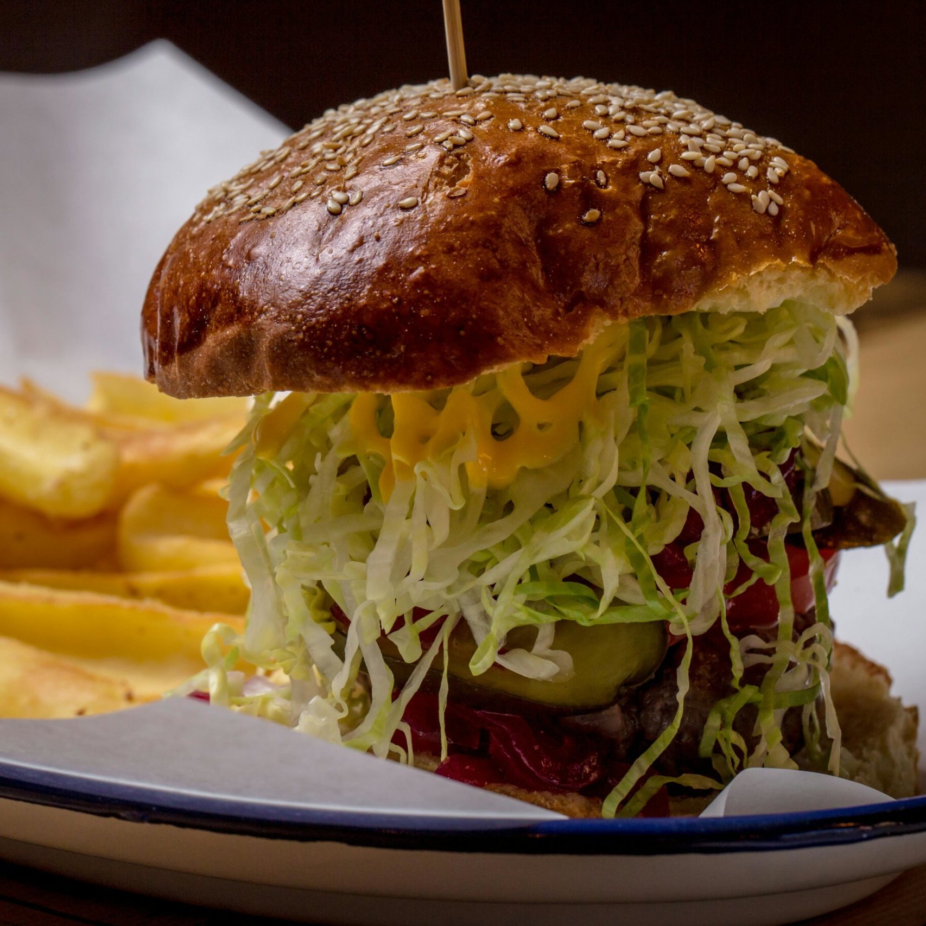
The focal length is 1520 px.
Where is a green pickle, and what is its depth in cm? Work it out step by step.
Location: (574, 692)
Opposite edges: (397, 676), (663, 657)
Size in the image = √((663 − 397)² + (676 − 657)²) = 267 px
Real size ≈ 3.9 cm
Depth = focal length × real size / size in the image = 1520 × 3.9 / 267 = 22.2 cm
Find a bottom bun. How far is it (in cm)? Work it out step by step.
Location: (860, 753)
Opposite edges: (415, 764), (915, 720)
Size in the image = √((915 − 415)² + (764 − 720)²) = 502 px
Real size ≈ 8.3 cm
Depth = focal length × real size / size in the image = 1520 × 8.3 / 502 = 25.1 cm
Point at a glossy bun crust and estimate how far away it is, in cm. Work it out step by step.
Location: (492, 236)
Opposite edges: (153, 286), (842, 191)
Size in the image = √((842 − 153)² + (286 − 191)²) = 696 px
Real size ≈ 9.6 cm
Depth = focal length × real size / size in the image = 1520 × 9.6 / 696 = 21.0 cm
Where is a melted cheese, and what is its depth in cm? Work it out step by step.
Location: (478, 417)
Opposite edges: (353, 450), (622, 350)
Size in the image = √((622 − 353)² + (450 − 350)²) = 287 px
Real size ≈ 4.1 cm
Depth = focal length × real size / size in the image = 1520 × 4.1 / 287 = 21.7 cm
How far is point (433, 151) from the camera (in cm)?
21.3
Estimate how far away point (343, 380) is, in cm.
20.3
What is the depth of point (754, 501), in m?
0.232
